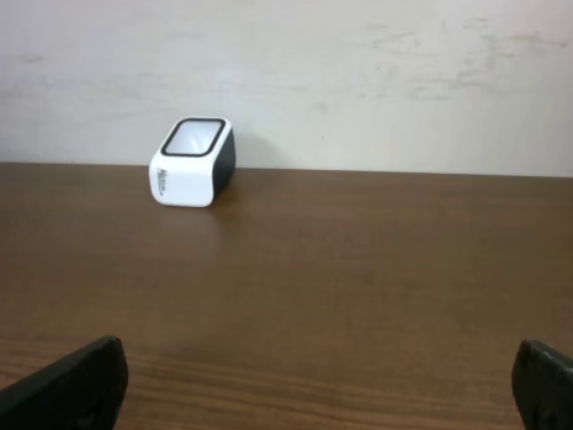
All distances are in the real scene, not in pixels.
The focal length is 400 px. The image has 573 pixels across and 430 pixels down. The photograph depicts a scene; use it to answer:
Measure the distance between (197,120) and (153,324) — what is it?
1.123ft

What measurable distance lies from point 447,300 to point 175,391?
0.801 ft

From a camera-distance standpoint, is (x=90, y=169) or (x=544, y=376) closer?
(x=544, y=376)

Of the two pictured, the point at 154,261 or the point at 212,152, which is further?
the point at 212,152

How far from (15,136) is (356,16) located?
61.8cm

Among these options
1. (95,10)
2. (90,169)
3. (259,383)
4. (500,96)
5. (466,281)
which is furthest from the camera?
(90,169)

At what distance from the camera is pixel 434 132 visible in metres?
0.577

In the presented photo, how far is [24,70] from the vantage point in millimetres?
670

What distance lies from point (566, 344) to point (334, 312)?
7.52 inches

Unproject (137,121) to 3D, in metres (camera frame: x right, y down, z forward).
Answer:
(-0.242, -0.153, 0.672)

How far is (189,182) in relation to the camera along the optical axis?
0.542 meters

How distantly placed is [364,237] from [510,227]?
7.04 inches

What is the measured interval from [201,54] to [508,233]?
0.487 m

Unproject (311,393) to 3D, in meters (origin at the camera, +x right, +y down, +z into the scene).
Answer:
(0.018, 0.129, 0.287)

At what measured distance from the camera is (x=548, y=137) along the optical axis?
54.3 centimetres

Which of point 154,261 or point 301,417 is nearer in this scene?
point 301,417

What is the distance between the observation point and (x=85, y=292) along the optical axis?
41.0 cm

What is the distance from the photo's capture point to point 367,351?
315mm

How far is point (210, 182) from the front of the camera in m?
0.539

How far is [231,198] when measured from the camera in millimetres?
573

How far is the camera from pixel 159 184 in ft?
1.816

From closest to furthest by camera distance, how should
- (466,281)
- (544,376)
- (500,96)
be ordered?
1. (544,376)
2. (466,281)
3. (500,96)

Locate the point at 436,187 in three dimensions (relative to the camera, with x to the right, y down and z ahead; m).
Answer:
(0.219, -0.039, 0.565)
